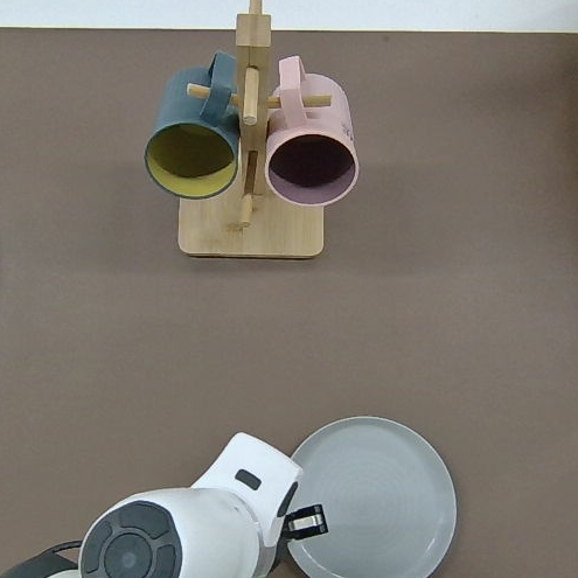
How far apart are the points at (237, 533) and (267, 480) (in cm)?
7.4
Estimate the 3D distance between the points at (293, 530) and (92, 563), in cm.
25.1
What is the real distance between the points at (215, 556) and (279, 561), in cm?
17.8
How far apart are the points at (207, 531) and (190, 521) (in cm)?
1.5
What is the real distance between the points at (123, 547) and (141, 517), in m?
0.02
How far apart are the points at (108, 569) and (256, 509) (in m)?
0.15
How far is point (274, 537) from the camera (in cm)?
64.5
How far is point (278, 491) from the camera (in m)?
0.64
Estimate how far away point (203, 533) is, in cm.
53.0
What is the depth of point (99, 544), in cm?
51.5
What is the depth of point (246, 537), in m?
0.60
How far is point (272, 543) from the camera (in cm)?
63.8
